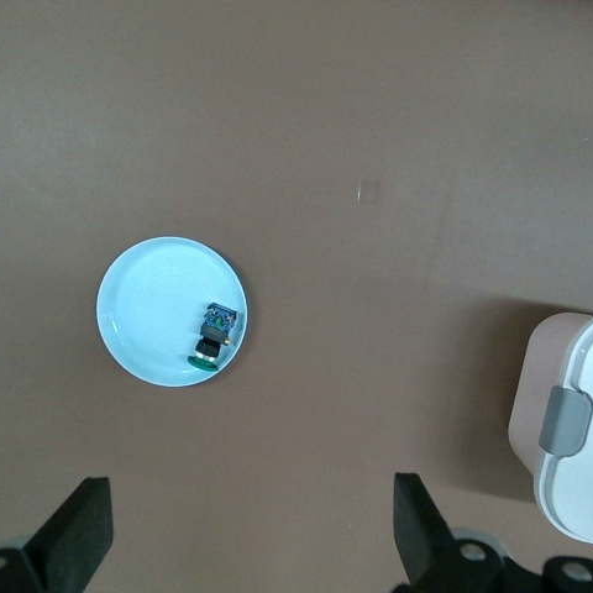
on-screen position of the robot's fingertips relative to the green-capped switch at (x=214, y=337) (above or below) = below
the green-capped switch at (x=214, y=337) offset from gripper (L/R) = left by 7.6 centimetres
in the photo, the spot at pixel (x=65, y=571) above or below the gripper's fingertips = below
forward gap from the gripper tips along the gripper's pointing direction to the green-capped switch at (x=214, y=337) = 41.1 centimetres
